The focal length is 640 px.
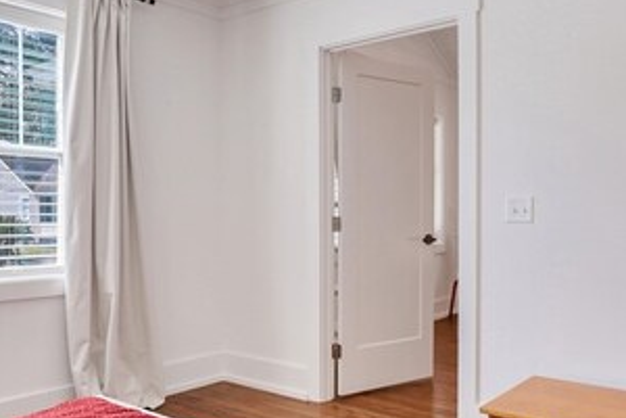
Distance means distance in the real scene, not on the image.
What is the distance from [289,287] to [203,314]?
644 mm

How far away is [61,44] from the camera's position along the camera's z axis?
3486mm

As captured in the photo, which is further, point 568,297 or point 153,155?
point 153,155

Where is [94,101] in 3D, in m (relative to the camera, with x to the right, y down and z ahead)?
(-1.24, -0.61, 3.51)

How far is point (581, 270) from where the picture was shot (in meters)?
3.09

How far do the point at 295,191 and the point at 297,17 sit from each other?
1086mm

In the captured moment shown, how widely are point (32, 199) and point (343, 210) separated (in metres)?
1.85

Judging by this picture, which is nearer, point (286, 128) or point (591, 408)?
point (591, 408)

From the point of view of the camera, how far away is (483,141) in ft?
11.0

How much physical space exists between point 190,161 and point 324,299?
4.14 feet

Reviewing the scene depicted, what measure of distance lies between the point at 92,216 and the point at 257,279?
1.25 m

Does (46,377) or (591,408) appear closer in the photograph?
(591,408)

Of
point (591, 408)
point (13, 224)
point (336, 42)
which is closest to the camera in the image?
point (591, 408)

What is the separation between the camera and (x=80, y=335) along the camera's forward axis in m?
3.42

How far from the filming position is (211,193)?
173 inches

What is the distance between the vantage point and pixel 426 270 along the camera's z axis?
462 centimetres

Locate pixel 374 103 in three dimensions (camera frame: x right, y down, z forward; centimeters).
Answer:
(37, -68, 426)

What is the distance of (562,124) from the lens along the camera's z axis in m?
3.13

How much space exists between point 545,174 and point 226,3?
7.91ft

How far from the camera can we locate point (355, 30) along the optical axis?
3812 mm

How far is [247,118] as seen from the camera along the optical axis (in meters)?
4.33

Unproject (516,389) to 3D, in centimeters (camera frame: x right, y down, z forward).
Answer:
(85, 77, 288)

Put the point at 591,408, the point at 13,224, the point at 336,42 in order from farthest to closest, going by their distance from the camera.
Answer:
the point at 336,42 > the point at 13,224 > the point at 591,408
